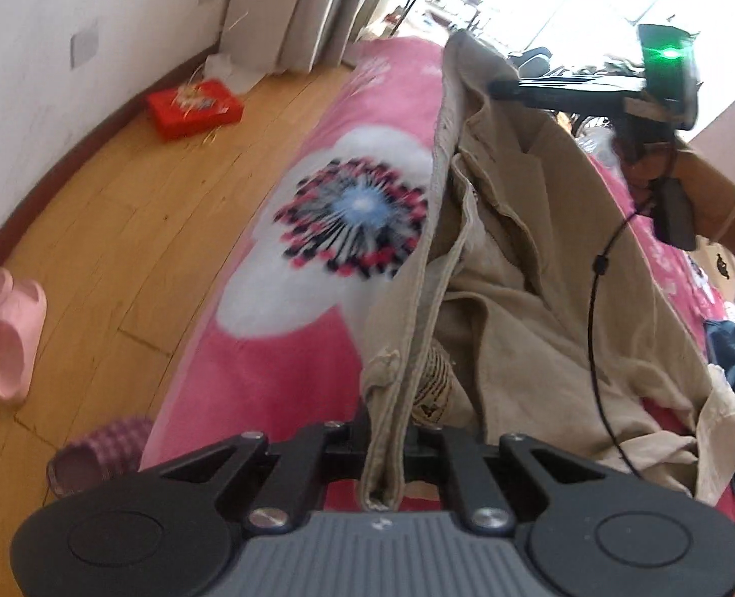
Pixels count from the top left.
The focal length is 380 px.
* **dist the surface at (x=195, y=26) to the surface at (x=254, y=211):** 28.2 in
* **extra camera distance the surface at (x=195, y=26) compared to the surface at (x=163, y=444):** 27.2 in
* **the surface at (x=74, y=326)–the surface at (x=163, y=444) distance:** 23.2 in
* **the surface at (x=254, y=211) distance from lens:** 33.4 in
